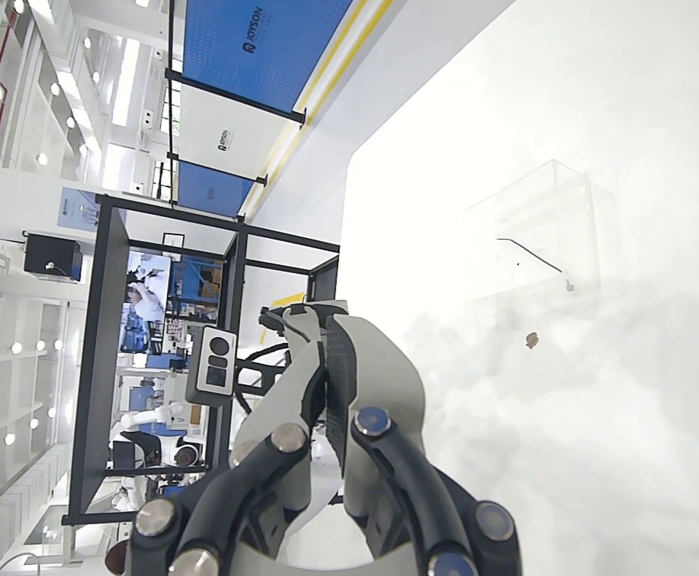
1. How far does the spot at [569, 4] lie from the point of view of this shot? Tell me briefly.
Depth: 32.8 cm.
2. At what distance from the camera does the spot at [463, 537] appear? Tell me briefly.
That's 6.1 cm.
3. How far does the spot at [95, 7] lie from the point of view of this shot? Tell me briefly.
Somewhere near 361.0 cm.
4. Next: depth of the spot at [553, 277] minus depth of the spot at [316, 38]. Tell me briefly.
Approximately -191.8 cm.
